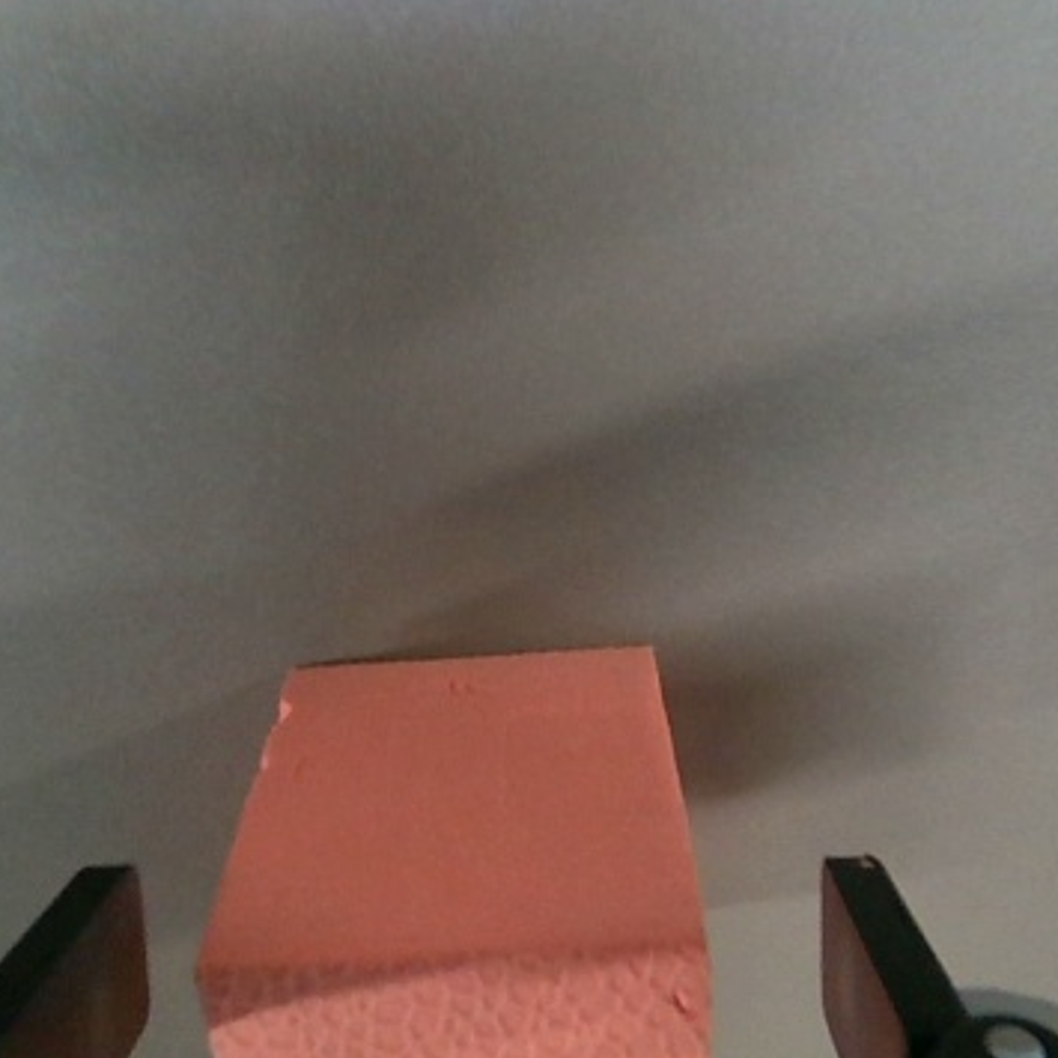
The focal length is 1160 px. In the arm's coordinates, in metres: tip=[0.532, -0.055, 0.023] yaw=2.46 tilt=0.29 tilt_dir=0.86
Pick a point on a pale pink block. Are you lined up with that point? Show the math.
Pale pink block: pixel (451, 973)
Going straight down, the gripper lands at: (485, 874)
Offset right in the image ≈ -0.002 m
Offset up in the image ≈ 0.017 m, after correcting for the viewing angle (in raw pixels, the point is below the landing spot)
Image right, in the arm's axes = (cos(yaw), sin(yaw)) = (cos(2.46), sin(2.46)) = (-0.777, 0.630)
Image up, in the arm's axes = (-sin(yaw), cos(yaw)) = (-0.630, -0.777)
Move = offset right * image right + offset up * image up = -0.002 * (-0.777, 0.630) + 0.017 * (-0.630, -0.777) = (-0.009, -0.014) m
Goal = tip + move = (0.532, -0.055) + (-0.009, -0.014) = (0.523, -0.069) m
Distance to move = sqrt((-0.009)^2 + (-0.014)^2) = 0.017 m
Lined up (within 0.02 m)? 0.017 < 0.02, so yes
